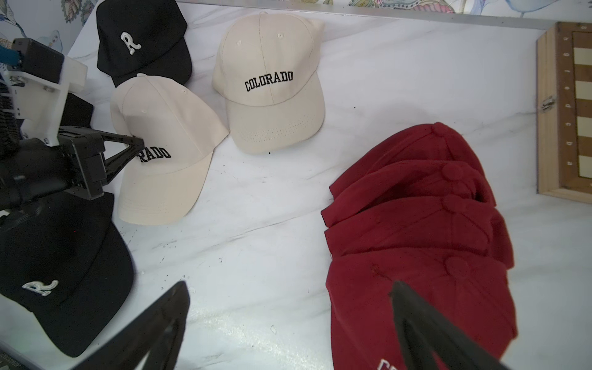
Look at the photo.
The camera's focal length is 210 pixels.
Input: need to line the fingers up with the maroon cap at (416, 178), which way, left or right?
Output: right
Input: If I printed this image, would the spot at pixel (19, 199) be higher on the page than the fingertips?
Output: yes
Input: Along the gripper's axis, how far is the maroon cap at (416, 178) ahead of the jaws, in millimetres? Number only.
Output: 127
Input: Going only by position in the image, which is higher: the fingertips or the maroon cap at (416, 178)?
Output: the maroon cap at (416, 178)
